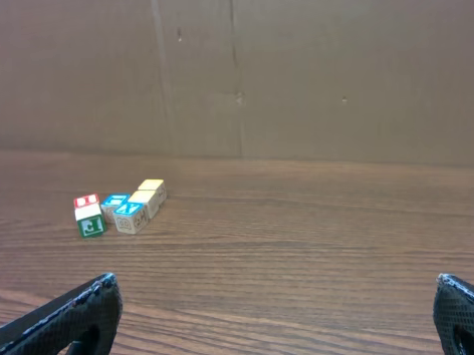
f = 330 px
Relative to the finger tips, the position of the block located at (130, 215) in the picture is higher.
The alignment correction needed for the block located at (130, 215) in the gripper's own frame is 19 cm left and 15 cm down.
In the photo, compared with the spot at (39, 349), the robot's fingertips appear higher.
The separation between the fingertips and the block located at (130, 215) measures 38 cm.
